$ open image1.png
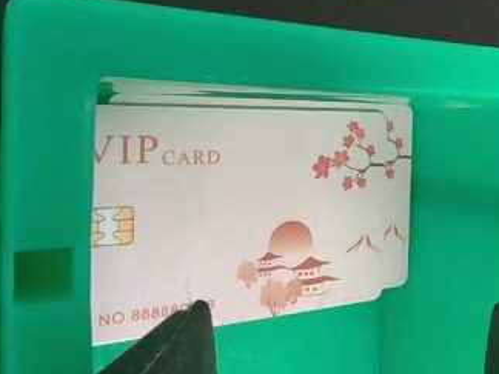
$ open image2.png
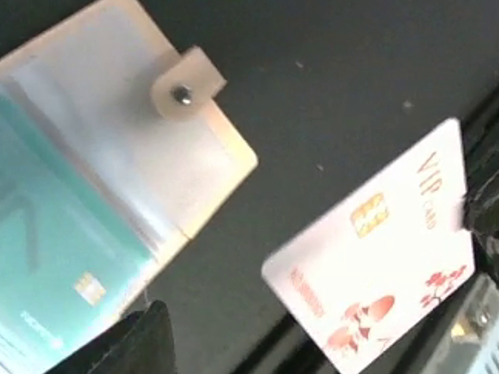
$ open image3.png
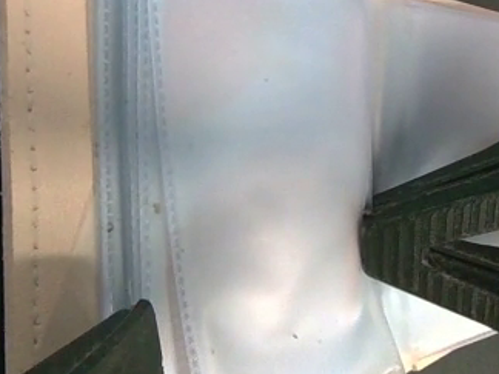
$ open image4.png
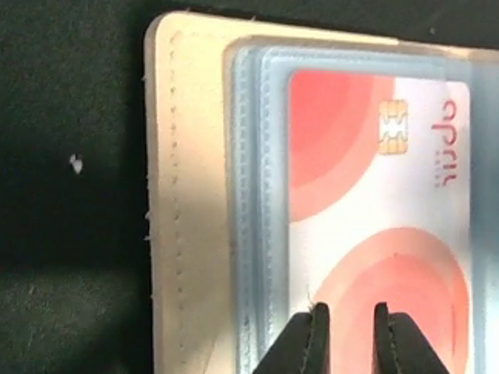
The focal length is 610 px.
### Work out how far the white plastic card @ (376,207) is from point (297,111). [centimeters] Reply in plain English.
Straight line: 2.8 cm.

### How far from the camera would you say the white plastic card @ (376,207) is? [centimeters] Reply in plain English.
12.3 cm.

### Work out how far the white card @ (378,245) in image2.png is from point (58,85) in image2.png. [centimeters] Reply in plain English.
I get 16.2 cm.

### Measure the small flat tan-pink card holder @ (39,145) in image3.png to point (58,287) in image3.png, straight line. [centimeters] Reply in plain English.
Around 2.3 cm, point to point.

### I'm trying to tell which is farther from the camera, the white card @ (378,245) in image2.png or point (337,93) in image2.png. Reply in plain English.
That's point (337,93) in image2.png.

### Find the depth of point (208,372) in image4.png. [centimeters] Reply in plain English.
Its depth is about 11.0 cm.

